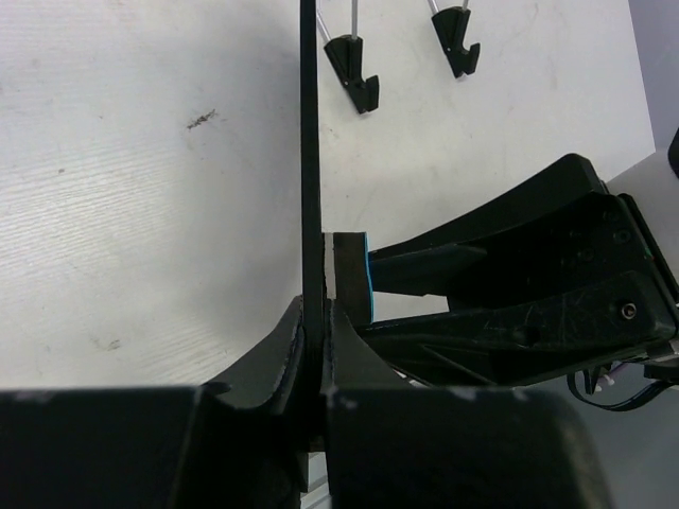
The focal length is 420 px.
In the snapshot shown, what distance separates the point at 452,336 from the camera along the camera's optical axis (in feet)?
0.564

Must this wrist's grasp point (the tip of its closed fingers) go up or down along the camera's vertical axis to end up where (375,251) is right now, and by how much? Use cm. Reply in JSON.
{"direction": "up", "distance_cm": 2.1}

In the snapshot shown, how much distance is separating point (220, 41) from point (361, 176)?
17.0cm

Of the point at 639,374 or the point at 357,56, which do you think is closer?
the point at 357,56

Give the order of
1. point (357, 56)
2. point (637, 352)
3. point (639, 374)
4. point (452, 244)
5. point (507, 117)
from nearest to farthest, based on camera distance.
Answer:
point (637, 352)
point (452, 244)
point (357, 56)
point (507, 117)
point (639, 374)

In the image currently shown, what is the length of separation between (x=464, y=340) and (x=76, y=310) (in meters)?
0.270

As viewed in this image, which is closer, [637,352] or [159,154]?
[637,352]

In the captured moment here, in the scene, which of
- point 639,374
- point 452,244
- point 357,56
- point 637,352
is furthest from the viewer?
point 639,374

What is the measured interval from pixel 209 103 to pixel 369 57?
0.568 ft

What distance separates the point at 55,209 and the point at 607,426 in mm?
722

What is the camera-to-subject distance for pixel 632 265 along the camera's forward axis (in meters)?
0.157

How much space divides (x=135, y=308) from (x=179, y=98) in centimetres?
16.9

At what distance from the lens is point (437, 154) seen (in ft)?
1.495

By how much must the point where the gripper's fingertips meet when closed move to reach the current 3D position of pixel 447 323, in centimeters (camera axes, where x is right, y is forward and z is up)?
(5.0, 2.3, -1.0)

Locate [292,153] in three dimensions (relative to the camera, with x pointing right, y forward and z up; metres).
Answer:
(-0.041, 0.376, 0.095)

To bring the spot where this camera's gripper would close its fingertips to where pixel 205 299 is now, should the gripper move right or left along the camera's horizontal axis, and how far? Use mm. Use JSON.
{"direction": "left", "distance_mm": 102}

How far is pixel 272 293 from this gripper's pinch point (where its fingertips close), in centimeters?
22.3

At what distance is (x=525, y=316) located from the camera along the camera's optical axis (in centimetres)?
16.3

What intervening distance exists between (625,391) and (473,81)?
505mm

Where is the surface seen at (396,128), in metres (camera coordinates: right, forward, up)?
(0.061, 0.430, 0.135)

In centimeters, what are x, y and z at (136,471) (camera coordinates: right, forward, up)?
(-1.5, 3.0, -1.6)

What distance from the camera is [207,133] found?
341 millimetres

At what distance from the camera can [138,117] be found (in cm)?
31.7

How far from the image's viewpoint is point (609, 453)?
1.970 ft

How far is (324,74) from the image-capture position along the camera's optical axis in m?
0.392

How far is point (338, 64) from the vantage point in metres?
0.390

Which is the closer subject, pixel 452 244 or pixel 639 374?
pixel 452 244
